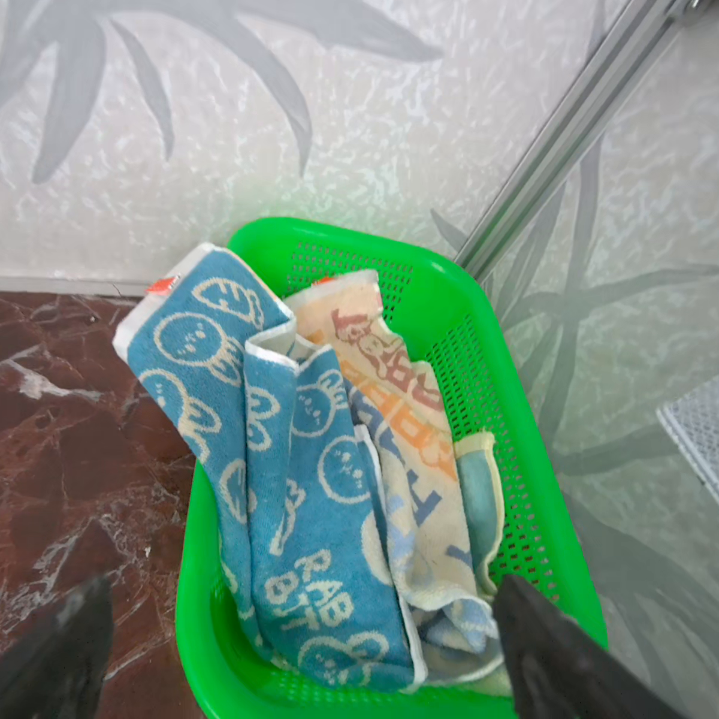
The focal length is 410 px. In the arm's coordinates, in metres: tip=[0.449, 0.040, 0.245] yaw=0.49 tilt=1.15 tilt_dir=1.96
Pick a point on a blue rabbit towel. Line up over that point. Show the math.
Blue rabbit towel: pixel (301, 474)
Spot straight below the gripper: (232, 656)
Offset right in the image ≈ 0.045 m
Offset up in the image ≈ 0.113 m
Image right, in the arm's axes = (cos(yaw), sin(yaw)) = (cos(0.49), sin(0.49)) = (0.882, 0.471)
Image up, in the arm's axes = (-sin(yaw), cos(yaw)) = (-0.471, 0.882)
Move = offset right · image right + offset up · image up = 0.045 · (0.882, 0.471) + 0.113 · (-0.471, 0.882) = (-0.014, 0.121) m
New position = tip + move = (0.449, 0.040) + (-0.014, 0.121) = (0.435, 0.161) m
Length of the move = √((-0.014)² + 0.121²) = 0.122 m
Lined up to begin with (within 0.02 m)? 0.122 ≥ 0.02, so no
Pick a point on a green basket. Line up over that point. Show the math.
Green basket: pixel (516, 399)
Spot straight below the gripper: (232, 656)
Offset right in the image ≈ 0.225 m
Offset up in the image ≈ 0.168 m
Image right, in the arm's axes = (cos(yaw), sin(yaw)) = (cos(0.49), sin(0.49)) = (0.882, 0.471)
Image up, in the arm's axes = (-sin(yaw), cos(yaw)) = (-0.471, 0.882)
Move = offset right · image right + offset up · image up = 0.225 · (0.882, 0.471) + 0.168 · (-0.471, 0.882) = (0.119, 0.254) m
New position = tip + move = (0.449, 0.040) + (0.119, 0.254) = (0.568, 0.294) m
Length of the move = √(0.119² + 0.254²) = 0.280 m
Lined up to begin with (within 0.02 m)? 0.280 ≥ 0.02, so no
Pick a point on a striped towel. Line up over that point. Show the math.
Striped towel: pixel (399, 384)
Spot straight below the gripper: (232, 656)
Offset right in the image ≈ 0.161 m
Offset up in the image ≈ 0.227 m
Image right, in the arm's axes = (cos(yaw), sin(yaw)) = (cos(0.49), sin(0.49)) = (0.882, 0.471)
Image up, in the arm's axes = (-sin(yaw), cos(yaw)) = (-0.471, 0.882)
Move = offset right · image right + offset up · image up = 0.161 · (0.882, 0.471) + 0.227 · (-0.471, 0.882) = (0.035, 0.276) m
New position = tip + move = (0.449, 0.040) + (0.035, 0.276) = (0.484, 0.316) m
Length of the move = √(0.035² + 0.276²) = 0.278 m
Lined up to begin with (within 0.02 m)? 0.278 ≥ 0.02, so no
